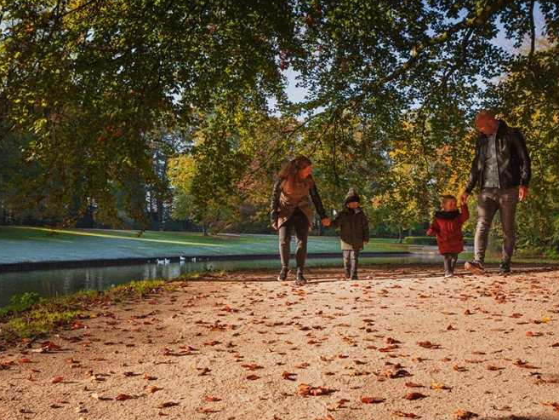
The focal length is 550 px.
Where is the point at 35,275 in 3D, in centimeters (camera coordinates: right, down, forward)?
(-882, 237, 2047)

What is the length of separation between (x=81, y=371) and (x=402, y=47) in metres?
10.3

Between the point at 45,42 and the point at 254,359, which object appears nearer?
the point at 254,359

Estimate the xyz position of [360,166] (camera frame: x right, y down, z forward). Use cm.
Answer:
(219, -117, 1474)

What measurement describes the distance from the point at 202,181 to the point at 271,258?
20.8 meters

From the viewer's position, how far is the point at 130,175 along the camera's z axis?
8.84m

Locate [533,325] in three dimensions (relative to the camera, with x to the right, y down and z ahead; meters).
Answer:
(2.64, 1.20, 5.60)

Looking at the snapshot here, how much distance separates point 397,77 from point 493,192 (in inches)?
207

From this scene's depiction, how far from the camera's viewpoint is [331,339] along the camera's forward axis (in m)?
5.64

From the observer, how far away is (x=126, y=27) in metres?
9.19

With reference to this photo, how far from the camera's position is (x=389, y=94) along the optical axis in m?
13.2

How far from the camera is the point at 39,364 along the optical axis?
5139 mm

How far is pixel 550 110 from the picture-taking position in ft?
41.8

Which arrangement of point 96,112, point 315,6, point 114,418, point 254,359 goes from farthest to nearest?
point 315,6 > point 96,112 > point 254,359 > point 114,418

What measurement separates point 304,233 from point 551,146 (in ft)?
24.2

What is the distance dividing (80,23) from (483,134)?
703 cm

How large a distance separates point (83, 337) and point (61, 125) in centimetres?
375

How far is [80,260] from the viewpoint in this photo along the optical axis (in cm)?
2443

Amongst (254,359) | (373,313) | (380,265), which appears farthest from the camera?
(380,265)

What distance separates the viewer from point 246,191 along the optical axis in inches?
596

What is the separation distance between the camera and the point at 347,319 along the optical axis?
6503 millimetres

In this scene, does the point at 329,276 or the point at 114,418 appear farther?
the point at 329,276

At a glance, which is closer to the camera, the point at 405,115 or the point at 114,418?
the point at 114,418
